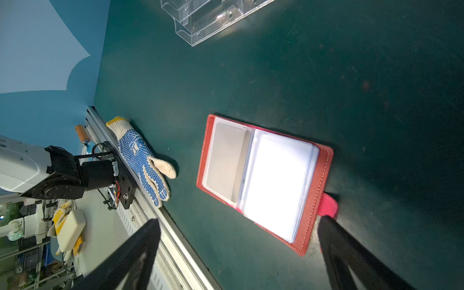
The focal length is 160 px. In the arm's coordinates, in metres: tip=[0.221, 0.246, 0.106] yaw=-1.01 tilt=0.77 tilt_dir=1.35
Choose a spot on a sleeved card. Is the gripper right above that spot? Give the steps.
Sleeved card: pixel (225, 160)
Where the gripper would land: (285, 196)
Offset right in the image: about -0.076 m
Offset up in the image: about 0.031 m
Image right, in the arm's axes = (cos(yaw), sin(yaw)) = (cos(-1.01), sin(-1.01)) = (0.532, -0.847)
Image up, in the arm's axes = (-sin(yaw), cos(yaw)) = (0.847, 0.532)
Move = offset right * image right + offset up * image up = -0.076 * (0.532, -0.847) + 0.031 * (0.847, 0.532) = (-0.014, 0.081) m
Goal = tip + move = (0.221, 0.246) + (-0.014, 0.081) = (0.207, 0.327) m
Distance to move = sqrt((-0.014)^2 + 0.081^2) = 0.082 m
Lined up (within 0.02 m)? 0.082 >= 0.02, so no
